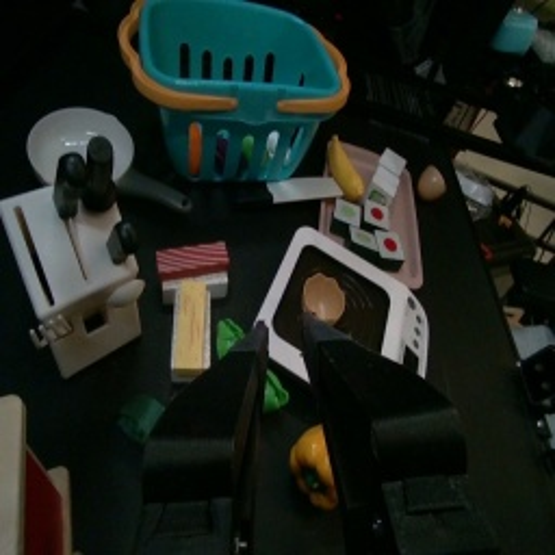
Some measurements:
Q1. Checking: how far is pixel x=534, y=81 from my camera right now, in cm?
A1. About 82.4 cm.

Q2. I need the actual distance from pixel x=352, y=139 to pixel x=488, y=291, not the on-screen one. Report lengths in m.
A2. Around 0.285 m.

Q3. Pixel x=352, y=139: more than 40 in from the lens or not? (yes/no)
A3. no

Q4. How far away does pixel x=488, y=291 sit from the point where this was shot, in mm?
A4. The camera is 482 mm from pixel x=488, y=291.

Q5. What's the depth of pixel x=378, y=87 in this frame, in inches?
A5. Estimated at 28.4 in.

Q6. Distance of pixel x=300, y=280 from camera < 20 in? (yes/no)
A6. yes

